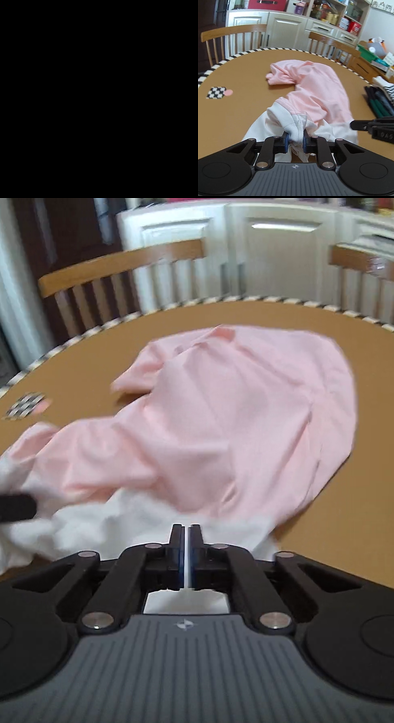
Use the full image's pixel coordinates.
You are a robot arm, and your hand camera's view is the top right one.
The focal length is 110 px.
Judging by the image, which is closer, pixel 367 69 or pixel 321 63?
pixel 321 63

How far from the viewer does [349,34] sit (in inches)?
51.51

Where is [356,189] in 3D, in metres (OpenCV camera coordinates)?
(0.029, 0.043, 0.034)

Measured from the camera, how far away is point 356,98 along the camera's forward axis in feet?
1.44

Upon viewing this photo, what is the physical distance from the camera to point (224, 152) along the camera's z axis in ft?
0.20

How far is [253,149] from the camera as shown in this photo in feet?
0.27

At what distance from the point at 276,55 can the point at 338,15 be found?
1312 millimetres

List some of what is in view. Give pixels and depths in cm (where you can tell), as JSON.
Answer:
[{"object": "desk", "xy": [237, 78], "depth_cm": 31.6}, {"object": "pink-and-white garment", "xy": [309, 96]}]

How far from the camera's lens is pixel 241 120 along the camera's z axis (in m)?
0.21

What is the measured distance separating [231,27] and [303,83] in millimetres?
702

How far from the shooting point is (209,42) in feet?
4.06

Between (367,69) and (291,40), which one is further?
(291,40)

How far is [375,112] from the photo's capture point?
14.85 inches

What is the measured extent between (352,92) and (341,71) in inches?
8.53

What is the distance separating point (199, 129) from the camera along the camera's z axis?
159 millimetres

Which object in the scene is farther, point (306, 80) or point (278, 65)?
point (278, 65)

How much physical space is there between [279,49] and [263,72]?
1.007 feet

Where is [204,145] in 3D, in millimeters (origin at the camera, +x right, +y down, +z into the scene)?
(-169, 83, 140)
